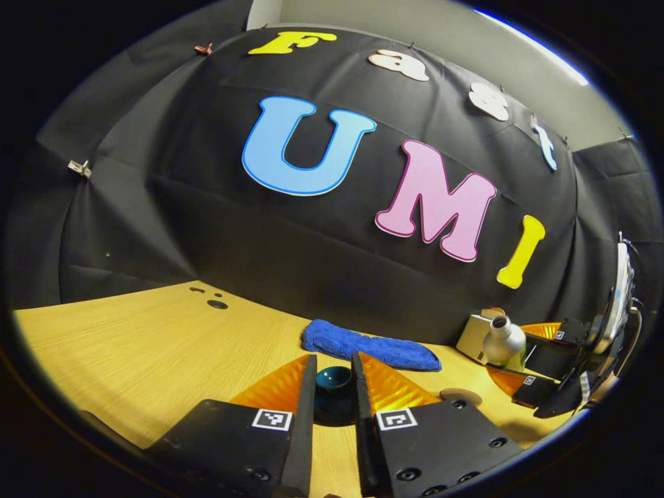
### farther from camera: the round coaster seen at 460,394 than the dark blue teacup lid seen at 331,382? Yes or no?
Yes.

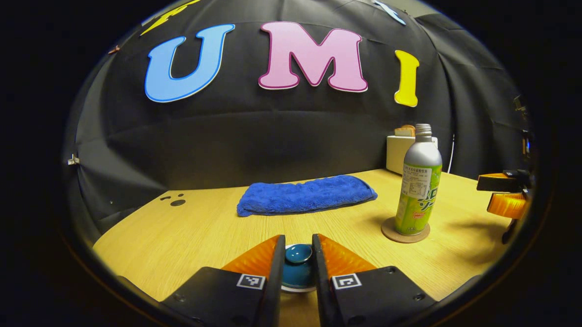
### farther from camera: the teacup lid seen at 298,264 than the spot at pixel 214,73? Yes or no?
No.

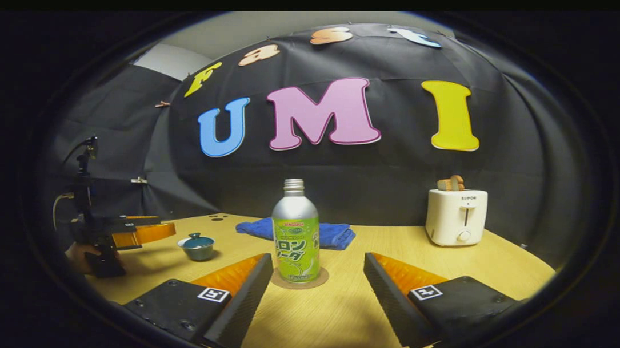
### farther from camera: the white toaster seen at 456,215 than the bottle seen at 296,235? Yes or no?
Yes.

